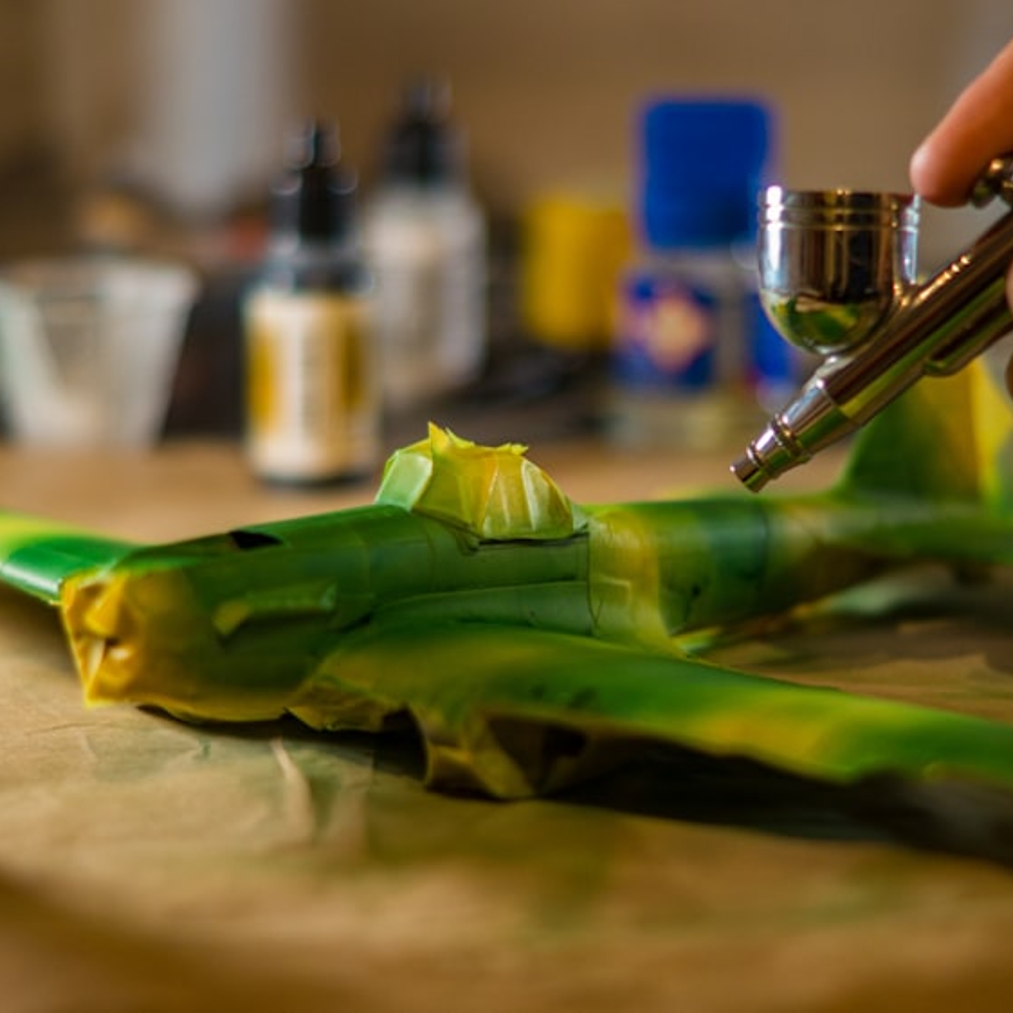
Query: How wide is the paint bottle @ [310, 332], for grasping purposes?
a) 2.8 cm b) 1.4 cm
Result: a
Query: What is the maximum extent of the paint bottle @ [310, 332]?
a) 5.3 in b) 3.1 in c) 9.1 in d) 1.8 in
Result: b
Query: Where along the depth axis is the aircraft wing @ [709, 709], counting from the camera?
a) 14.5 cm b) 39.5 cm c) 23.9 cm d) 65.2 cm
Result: b
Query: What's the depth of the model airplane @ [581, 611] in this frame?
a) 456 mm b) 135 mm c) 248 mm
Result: a
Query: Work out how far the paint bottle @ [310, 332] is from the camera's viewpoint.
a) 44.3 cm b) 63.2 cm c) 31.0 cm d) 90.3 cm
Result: b
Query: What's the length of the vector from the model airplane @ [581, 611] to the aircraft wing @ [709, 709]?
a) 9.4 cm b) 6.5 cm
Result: b
